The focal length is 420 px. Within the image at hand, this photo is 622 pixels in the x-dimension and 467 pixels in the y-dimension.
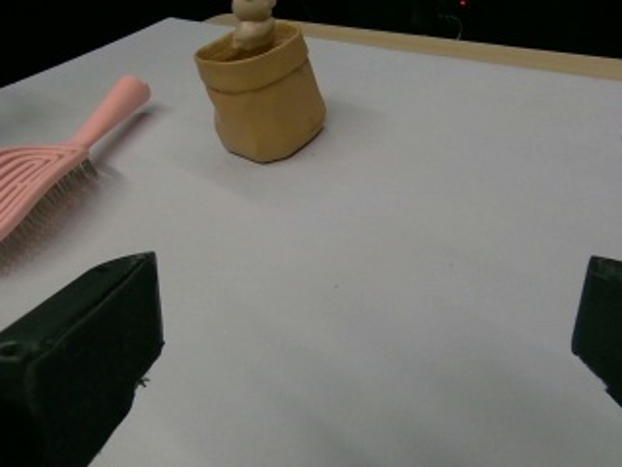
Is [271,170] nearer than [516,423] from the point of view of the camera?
No

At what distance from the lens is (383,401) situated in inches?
6.78

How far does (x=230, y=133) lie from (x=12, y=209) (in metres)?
0.145

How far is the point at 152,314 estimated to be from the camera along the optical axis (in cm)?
8.5

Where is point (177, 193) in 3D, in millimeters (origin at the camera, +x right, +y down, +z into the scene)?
(-95, -29, 305)

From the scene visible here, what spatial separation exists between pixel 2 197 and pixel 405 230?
25.5cm

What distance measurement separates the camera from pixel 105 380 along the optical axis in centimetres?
7.1

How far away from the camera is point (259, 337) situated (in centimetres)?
20.5

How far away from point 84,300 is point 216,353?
0.460ft

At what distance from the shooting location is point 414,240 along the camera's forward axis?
9.28 inches

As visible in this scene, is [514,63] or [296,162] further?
[514,63]

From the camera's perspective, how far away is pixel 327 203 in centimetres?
27.2

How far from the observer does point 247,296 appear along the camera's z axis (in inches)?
8.88

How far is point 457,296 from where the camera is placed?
0.204 meters

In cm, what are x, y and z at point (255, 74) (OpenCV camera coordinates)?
(-3.5, -10.0, 26.8)

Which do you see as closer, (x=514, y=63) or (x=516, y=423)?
(x=516, y=423)

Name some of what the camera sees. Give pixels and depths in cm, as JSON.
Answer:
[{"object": "small tan paper pouch", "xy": [263, 92], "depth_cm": 27.7}, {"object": "pink hairbrush", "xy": [4, 183], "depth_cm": 28.5}]

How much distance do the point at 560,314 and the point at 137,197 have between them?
277mm
